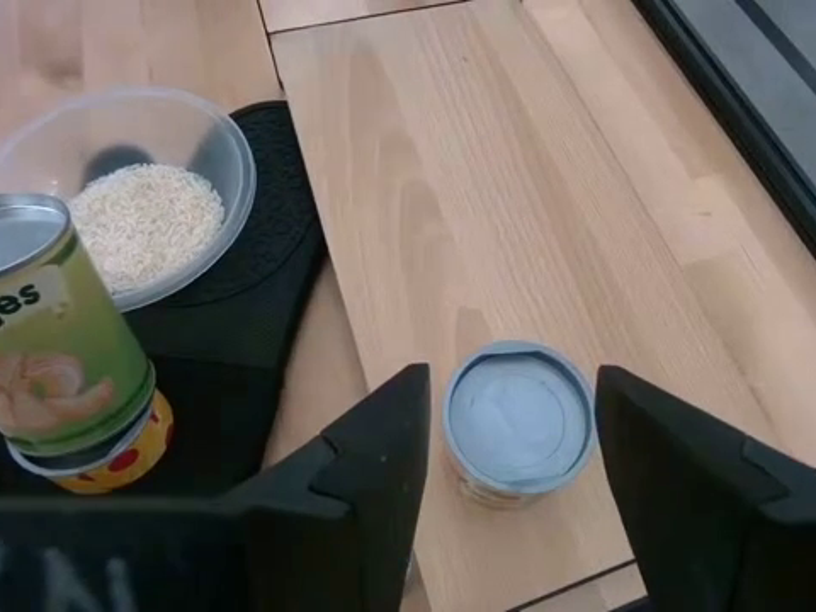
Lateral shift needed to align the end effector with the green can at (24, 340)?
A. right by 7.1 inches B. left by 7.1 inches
B
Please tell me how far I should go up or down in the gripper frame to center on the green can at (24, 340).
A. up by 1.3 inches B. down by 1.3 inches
B
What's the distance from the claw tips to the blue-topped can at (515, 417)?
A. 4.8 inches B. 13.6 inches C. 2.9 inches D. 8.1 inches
A
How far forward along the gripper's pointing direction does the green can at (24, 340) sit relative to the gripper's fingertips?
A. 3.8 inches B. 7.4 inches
A
